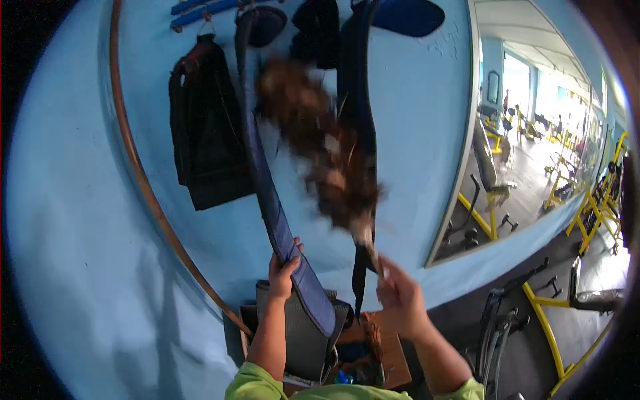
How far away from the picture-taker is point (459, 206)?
1.78 m

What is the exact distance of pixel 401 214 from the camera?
2.008 ft

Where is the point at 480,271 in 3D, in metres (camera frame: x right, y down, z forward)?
(1.159, 0.501, 1.108)

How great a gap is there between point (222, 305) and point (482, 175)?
7.492 ft

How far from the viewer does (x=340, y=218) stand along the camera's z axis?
0.923ft

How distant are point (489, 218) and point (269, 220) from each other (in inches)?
85.48

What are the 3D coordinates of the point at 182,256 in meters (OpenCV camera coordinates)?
(-0.404, 0.156, 0.483)

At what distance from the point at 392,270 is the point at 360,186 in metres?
0.13

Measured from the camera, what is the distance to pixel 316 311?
0.47 m

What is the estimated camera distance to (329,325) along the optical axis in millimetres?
508

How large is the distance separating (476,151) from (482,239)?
89.0 cm

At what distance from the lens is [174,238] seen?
0.46 m

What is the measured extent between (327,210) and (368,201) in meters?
0.06

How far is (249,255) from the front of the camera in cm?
64.3

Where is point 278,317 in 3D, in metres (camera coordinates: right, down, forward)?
(-0.092, 0.245, 0.381)

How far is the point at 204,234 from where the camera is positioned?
575 millimetres

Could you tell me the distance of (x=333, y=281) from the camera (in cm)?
75.6
